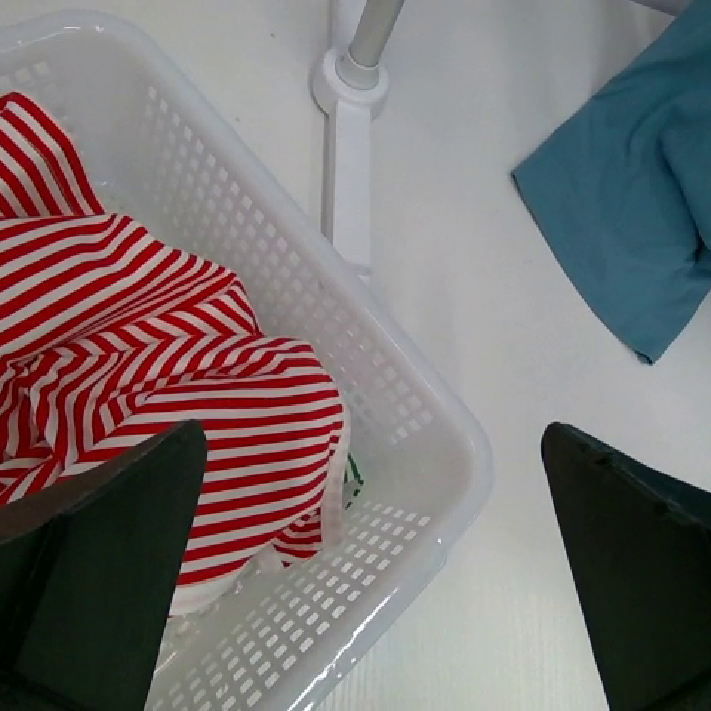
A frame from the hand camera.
Question: gripper to the red-striped garment @ 79,334: go left or go right? Reply in plain English.
Answer: It's left for the red-striped garment @ 79,334.

Question: Where does the white basket @ 273,648 sit, left or right, with respect to the gripper? Reply in plain English.
Answer: Left.

Question: gripper pushed 50 mm where it points... still short of the red-striped garment @ 79,334?
Answer: Yep

